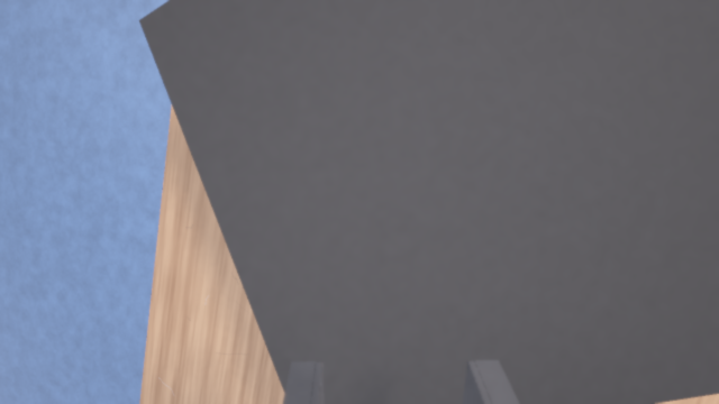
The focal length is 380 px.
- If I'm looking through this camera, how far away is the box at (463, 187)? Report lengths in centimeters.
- About 13.5 cm.
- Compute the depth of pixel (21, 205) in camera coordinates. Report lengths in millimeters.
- Pixel (21, 205) sits about 1552 mm away.
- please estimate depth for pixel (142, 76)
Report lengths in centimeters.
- Approximately 131.3 cm.
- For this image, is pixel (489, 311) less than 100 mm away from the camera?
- no
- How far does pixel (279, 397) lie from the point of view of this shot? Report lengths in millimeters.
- Looks like 268 mm.
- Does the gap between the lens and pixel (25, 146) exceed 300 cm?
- no
